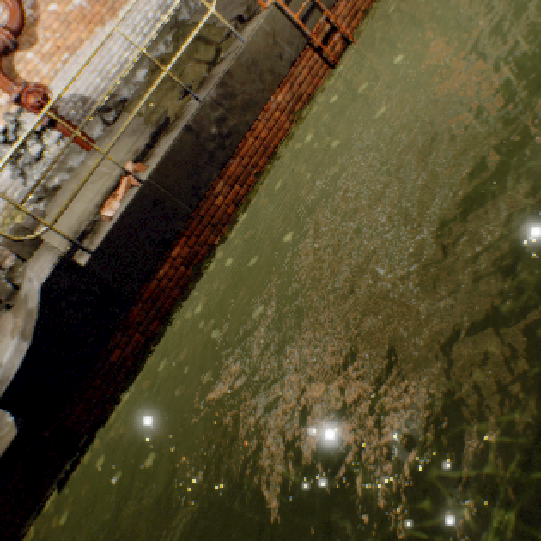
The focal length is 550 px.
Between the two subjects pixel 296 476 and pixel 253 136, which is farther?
pixel 296 476

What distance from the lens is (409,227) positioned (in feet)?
28.0

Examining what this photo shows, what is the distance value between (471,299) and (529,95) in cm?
391

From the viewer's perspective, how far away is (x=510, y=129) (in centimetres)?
906

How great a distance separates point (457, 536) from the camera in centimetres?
688

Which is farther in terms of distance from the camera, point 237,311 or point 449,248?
point 449,248

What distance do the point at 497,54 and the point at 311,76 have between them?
12.5 ft

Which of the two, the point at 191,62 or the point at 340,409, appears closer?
the point at 191,62

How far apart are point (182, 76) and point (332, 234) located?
308cm

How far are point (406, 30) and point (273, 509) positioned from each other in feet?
23.8

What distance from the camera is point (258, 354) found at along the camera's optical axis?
7.57m

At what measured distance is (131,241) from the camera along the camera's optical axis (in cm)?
647

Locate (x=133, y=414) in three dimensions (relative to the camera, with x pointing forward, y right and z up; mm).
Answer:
(6868, -1634, -1695)

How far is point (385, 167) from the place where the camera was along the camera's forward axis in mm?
8155

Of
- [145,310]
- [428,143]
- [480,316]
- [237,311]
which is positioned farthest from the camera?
[428,143]

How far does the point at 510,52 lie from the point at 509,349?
5.19 m

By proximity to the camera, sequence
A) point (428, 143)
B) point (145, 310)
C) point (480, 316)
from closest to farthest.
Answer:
point (145, 310)
point (480, 316)
point (428, 143)

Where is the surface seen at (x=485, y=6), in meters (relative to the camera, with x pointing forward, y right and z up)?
(8.69, 3.60, 4.44)

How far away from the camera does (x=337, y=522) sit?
25.6 ft

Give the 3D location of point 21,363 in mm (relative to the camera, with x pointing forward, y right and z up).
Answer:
(6099, -2649, -958)

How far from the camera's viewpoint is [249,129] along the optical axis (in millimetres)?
6963

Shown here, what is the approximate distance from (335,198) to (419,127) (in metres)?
1.93

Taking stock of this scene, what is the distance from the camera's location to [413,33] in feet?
26.5
